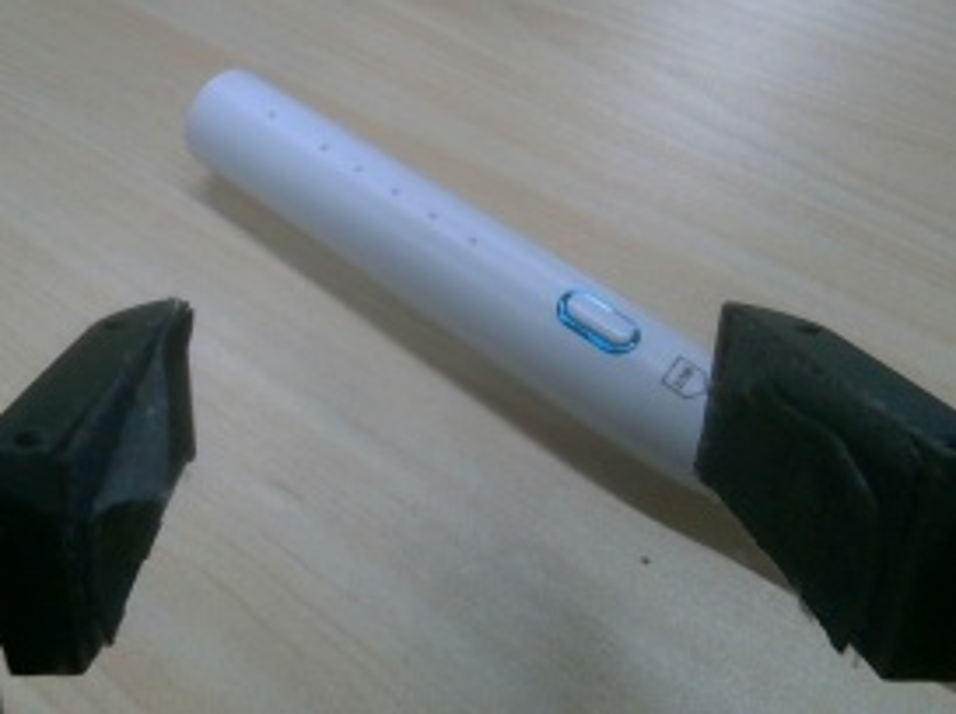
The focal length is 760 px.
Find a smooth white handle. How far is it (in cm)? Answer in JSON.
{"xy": [544, 320], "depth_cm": 14.2}
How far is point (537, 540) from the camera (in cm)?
14.4
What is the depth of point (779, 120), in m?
0.207
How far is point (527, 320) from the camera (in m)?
0.143
